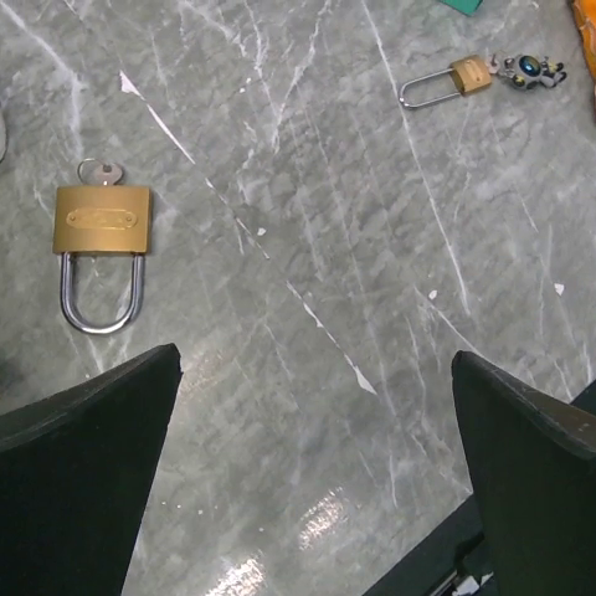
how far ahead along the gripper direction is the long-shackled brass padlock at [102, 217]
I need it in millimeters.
Approximately 187 mm.
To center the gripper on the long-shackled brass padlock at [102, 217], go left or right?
Left.
